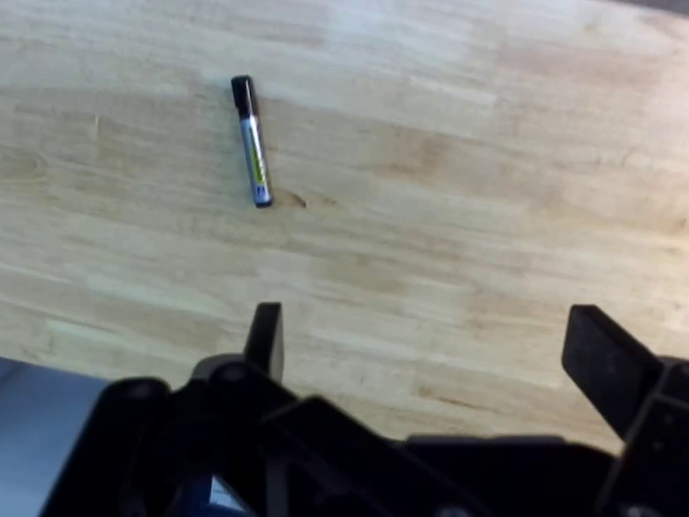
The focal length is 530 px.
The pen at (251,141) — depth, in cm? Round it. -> 51
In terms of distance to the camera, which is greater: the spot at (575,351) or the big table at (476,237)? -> big table at (476,237)
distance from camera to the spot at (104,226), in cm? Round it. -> 57
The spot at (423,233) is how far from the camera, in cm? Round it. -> 55
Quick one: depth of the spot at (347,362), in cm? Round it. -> 61
